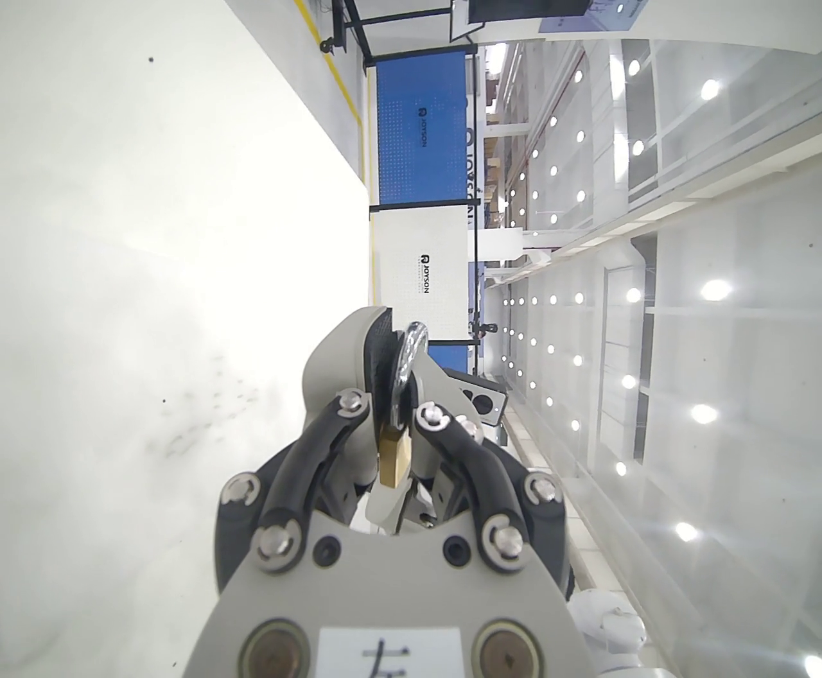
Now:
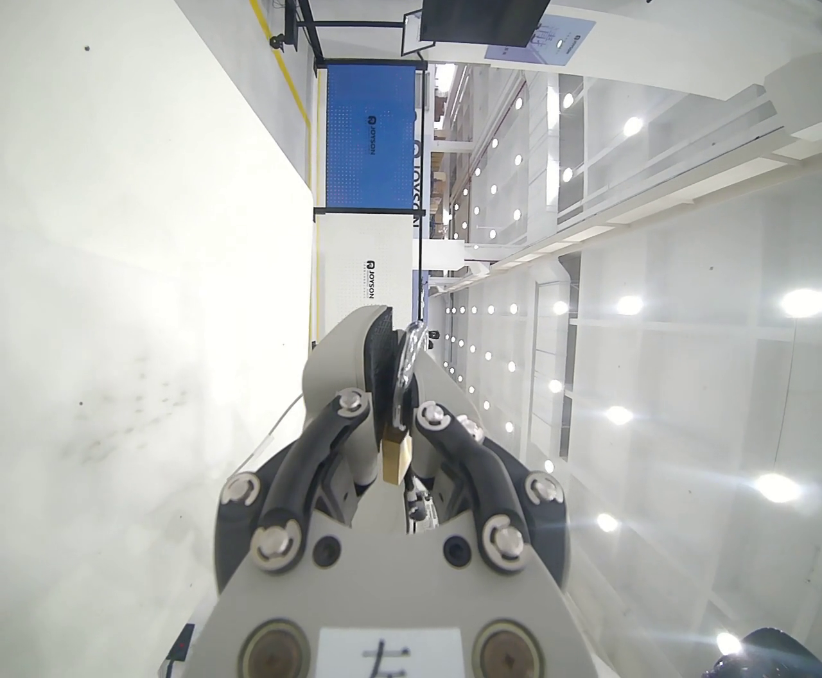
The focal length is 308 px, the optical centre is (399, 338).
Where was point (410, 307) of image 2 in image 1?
[466, 300]
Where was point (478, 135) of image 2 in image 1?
[534, 114]
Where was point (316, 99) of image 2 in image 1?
[367, 97]
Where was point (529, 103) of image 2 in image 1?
[590, 75]
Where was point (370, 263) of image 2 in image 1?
[424, 257]
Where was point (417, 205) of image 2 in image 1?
[471, 195]
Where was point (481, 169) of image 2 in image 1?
[539, 151]
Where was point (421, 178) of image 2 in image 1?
[475, 166]
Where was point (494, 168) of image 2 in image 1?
[554, 148]
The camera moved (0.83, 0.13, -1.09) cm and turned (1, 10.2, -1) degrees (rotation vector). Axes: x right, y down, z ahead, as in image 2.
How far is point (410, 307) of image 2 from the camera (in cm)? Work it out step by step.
In image 1: (466, 300)
Lens distortion: small
Corrected for the turn = (466, 300) rotated by (-1, -10.2, 1) degrees = (411, 307)
Disparity in x = 411 - 410 = 1 px, too small to triangulate
Estimated depth ≈ 314.5 cm
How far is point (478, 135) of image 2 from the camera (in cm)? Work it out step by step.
In image 1: (534, 114)
Lens distortion: too large to triangulate
Estimated depth ≈ 664.8 cm
